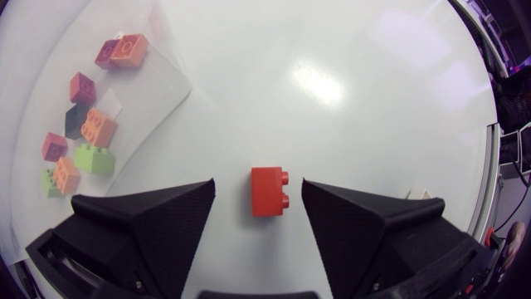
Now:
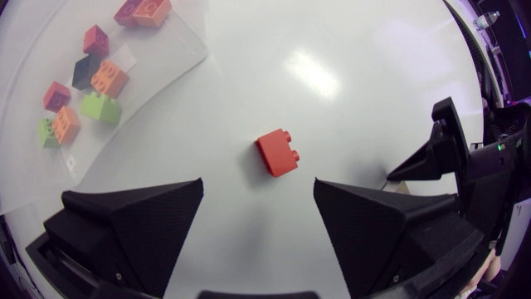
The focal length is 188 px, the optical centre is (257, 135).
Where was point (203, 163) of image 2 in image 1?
hidden
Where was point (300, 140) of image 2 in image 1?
[305, 167]
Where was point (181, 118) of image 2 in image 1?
[175, 160]
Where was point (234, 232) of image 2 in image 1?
[246, 269]
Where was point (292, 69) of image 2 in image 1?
[285, 89]
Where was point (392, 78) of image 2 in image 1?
[395, 77]
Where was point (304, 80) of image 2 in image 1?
[300, 98]
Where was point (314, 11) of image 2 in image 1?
[300, 19]
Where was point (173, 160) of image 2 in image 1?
hidden
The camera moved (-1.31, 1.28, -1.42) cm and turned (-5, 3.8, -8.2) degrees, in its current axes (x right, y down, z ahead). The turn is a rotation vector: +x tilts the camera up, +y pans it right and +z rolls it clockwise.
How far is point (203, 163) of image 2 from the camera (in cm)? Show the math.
Match in image 1: hidden, so can't triangulate
Estimated depth ~ 15.9 cm
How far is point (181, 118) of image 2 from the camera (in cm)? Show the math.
Match in image 1: (175, 160)
Lens distortion: too large to triangulate
Estimated depth ~ 16.0 cm
